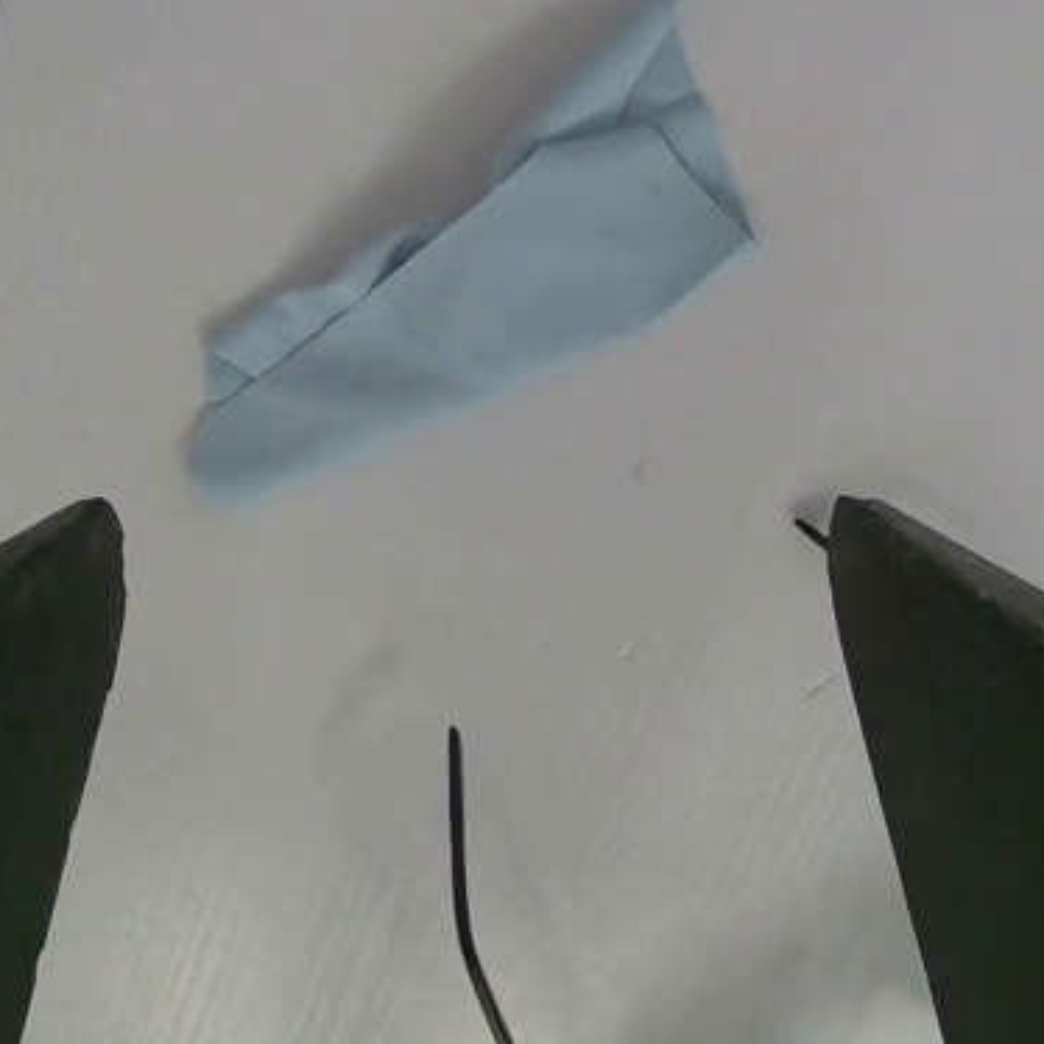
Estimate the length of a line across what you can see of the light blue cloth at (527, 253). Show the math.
Real size: about 14.7 cm
Edges: (218, 504), (708, 107)
Size in the image = sqrt((708 - 218)^2 + (504 - 107)^2) = 631 px
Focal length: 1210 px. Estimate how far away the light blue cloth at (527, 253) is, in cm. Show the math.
Depth = focal length * real size / size in the image = 1210 * 14.7 / 631 = 28.2 cm
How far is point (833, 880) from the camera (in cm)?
30.7
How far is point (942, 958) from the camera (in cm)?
11.3
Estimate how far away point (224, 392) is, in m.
0.28
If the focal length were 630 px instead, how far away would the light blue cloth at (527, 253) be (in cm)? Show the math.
Depth = focal length * real size / size in the image = 630 * 14.7 / 631 = 14.7 cm
